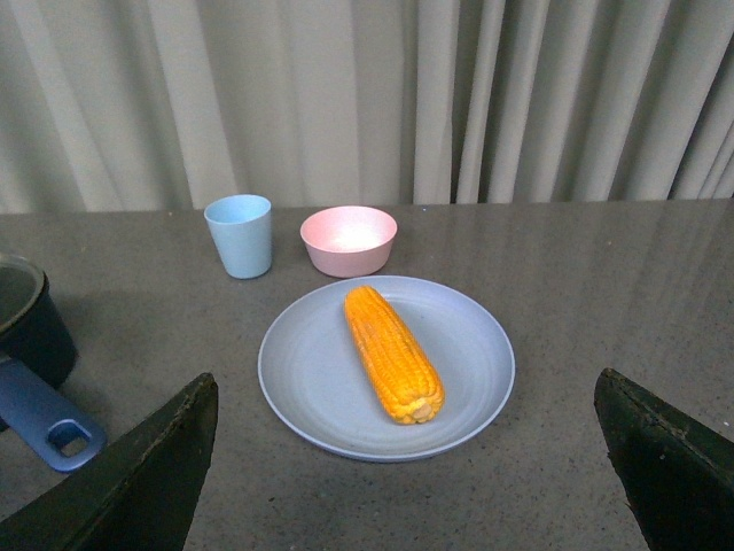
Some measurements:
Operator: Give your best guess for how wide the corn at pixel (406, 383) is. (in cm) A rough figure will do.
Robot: Around 5 centimetres across.
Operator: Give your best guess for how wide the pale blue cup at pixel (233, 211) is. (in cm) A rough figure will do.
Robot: Around 7 centimetres across.
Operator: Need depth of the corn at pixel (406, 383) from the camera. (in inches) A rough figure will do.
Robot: Close to 14 inches.
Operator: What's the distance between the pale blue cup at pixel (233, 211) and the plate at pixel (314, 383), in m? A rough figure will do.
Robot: roughly 0.26 metres
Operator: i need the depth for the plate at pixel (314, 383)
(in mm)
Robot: It's about 401 millimetres away.
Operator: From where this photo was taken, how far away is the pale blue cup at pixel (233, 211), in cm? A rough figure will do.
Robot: Maybe 56 centimetres.
